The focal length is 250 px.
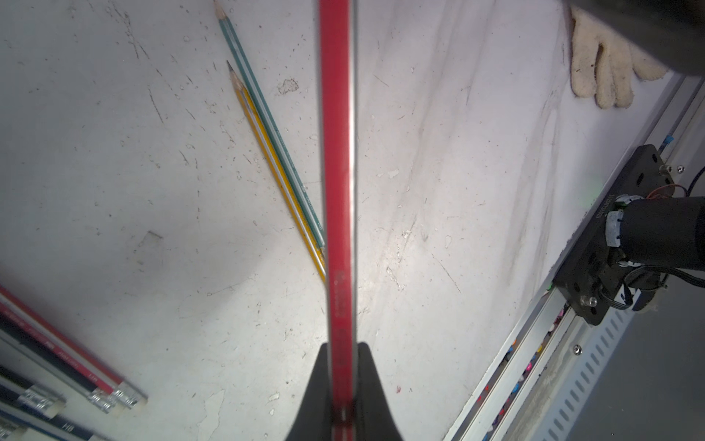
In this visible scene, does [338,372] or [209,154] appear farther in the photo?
[209,154]

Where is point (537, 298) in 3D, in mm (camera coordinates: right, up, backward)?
(188, -76, -245)

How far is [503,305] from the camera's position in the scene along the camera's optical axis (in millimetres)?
232

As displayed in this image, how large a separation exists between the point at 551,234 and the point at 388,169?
0.189 metres

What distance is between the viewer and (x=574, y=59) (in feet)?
0.831

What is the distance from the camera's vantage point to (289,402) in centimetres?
17.7

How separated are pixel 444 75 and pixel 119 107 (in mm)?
236

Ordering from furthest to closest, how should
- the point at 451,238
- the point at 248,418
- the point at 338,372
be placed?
the point at 451,238 > the point at 248,418 > the point at 338,372

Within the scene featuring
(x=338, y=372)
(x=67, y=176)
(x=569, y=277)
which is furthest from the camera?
(x=569, y=277)

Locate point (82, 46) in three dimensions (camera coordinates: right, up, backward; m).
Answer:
(-0.153, 0.093, -0.143)

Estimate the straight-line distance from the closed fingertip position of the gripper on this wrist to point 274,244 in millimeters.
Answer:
99

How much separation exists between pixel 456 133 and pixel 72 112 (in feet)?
0.869

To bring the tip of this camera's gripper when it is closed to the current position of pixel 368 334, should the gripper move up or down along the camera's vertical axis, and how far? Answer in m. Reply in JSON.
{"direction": "down", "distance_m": 0.035}

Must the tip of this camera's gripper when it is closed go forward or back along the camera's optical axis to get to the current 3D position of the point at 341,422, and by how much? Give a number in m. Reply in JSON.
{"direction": "back", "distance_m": 0.033}

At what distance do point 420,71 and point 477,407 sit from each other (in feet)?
0.936

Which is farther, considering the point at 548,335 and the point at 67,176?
the point at 548,335

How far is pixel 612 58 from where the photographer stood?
0.260 meters

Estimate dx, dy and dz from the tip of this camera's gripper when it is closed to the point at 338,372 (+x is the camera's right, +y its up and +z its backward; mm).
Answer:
(-2, 14, 33)

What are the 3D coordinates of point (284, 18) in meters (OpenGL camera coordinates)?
(-0.045, 0.131, -0.175)

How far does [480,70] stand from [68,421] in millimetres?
374

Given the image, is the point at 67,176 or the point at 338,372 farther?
the point at 67,176

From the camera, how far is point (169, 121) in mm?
155

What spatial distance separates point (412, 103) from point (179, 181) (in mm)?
180

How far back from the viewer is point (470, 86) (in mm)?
221

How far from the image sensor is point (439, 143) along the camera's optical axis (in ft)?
0.695

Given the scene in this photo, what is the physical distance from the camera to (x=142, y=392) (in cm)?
15.2

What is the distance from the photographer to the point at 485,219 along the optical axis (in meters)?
0.226
